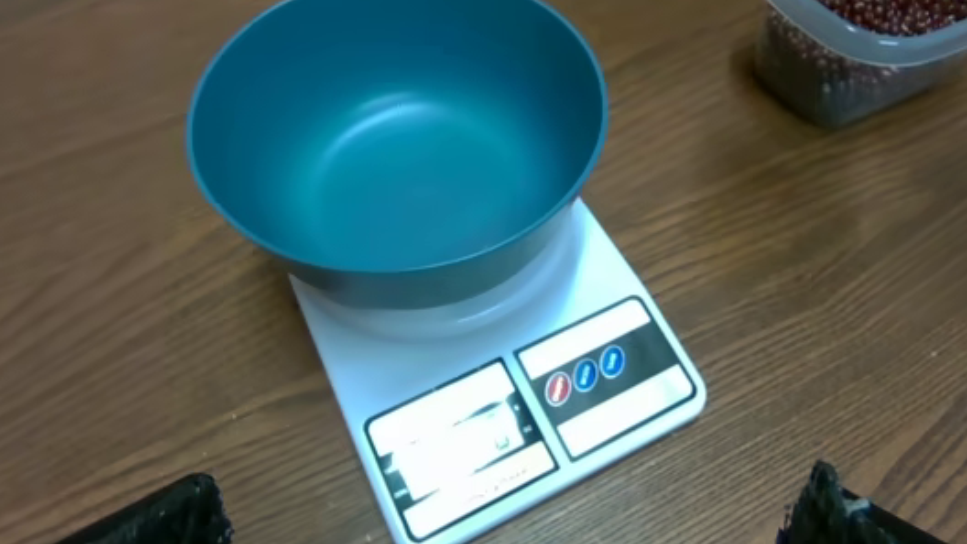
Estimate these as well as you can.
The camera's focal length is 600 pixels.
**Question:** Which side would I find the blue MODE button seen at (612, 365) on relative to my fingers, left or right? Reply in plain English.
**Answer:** With the gripper as reference, the blue MODE button seen at (612, 365) sits to the right.

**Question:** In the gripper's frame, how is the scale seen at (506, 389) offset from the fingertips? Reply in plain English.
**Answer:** In the end effector's own frame, reaching the scale seen at (506, 389) takes a move of 0.005 metres left, 0.080 metres down and 0.150 metres forward.

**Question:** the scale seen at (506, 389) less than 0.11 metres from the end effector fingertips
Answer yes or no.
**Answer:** no

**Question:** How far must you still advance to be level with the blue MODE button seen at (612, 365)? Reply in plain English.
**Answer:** The approach depth from the fingertips to the blue MODE button seen at (612, 365) is about 0.161 metres.

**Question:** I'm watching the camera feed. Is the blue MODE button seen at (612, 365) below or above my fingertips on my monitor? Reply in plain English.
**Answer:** In the 2D image, the blue MODE button seen at (612, 365) is above the fingertips.

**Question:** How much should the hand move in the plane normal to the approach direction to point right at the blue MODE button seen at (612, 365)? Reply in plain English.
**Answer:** The sideways and vertical offset from the gripper's axis to the blue MODE button seen at (612, 365) is 0.043 metres right and 0.074 metres down.

